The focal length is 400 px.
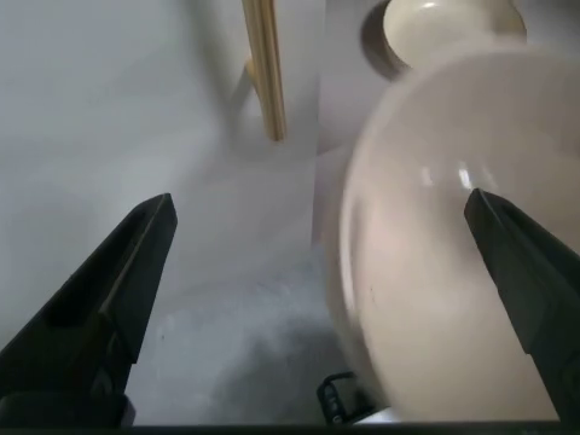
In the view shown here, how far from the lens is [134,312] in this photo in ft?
0.32

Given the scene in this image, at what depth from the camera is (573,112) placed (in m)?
0.15

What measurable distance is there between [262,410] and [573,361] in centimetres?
64.6

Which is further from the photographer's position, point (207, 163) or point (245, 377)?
point (245, 377)

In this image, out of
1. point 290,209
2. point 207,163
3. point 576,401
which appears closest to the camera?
point 576,401

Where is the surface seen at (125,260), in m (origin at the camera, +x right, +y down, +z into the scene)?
(-0.042, 0.011, 0.100)

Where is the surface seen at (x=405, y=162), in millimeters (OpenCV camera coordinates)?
(49, -23, 167)

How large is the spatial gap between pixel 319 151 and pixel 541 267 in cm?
28.5

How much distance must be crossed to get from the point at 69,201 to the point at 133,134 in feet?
0.21

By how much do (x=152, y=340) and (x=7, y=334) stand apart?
0.33m

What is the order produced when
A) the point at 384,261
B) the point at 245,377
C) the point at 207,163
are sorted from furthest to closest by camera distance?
the point at 245,377 > the point at 207,163 > the point at 384,261

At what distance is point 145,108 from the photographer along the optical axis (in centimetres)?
19.0

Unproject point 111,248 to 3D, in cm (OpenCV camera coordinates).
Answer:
(-4.6, 0.8, 10.3)

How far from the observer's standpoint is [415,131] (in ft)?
0.53

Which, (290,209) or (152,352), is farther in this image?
(152,352)

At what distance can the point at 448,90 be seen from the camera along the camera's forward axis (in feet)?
0.49

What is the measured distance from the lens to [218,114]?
0.711ft

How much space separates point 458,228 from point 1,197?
0.23 meters

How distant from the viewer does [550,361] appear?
0.09 meters

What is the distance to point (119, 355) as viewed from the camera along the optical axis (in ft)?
0.29

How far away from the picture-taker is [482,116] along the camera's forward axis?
0.16 meters

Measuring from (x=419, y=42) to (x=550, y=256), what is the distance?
1.252 ft

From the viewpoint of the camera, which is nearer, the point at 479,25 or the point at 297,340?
the point at 479,25
